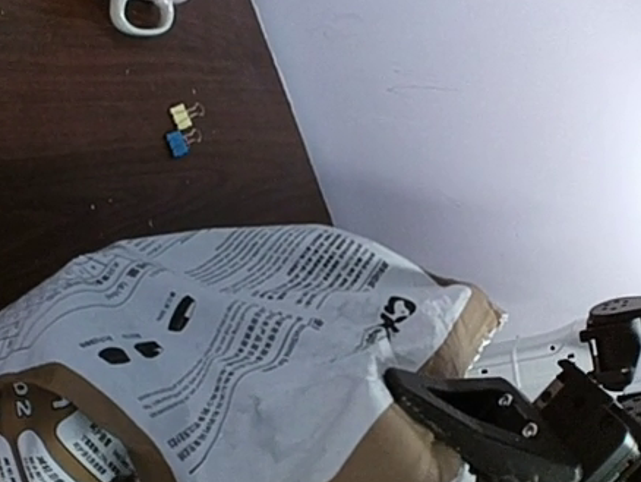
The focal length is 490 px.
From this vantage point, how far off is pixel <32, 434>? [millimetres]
Roughly 143 millimeters.
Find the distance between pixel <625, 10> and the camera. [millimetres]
Roughly 598 millimeters.
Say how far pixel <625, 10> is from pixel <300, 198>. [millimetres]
Roughly 585 millimeters.
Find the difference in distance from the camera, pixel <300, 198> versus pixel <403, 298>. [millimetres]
Roughly 479 millimeters.
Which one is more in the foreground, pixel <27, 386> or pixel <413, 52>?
Pixel <27, 386>.
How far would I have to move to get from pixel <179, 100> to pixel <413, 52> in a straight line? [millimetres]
Roughly 404 millimeters.
